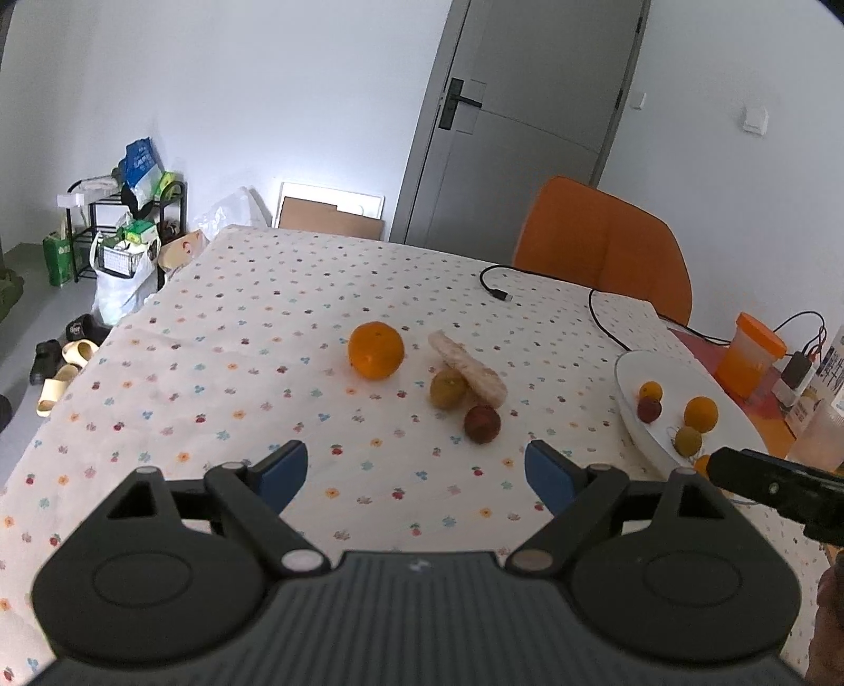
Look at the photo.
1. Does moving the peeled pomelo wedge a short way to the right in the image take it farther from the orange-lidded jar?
No.
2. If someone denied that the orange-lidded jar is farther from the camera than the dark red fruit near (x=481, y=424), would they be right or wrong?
Wrong.
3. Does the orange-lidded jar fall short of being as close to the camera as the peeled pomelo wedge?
Yes.
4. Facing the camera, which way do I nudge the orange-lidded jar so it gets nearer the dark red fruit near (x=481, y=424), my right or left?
Right.
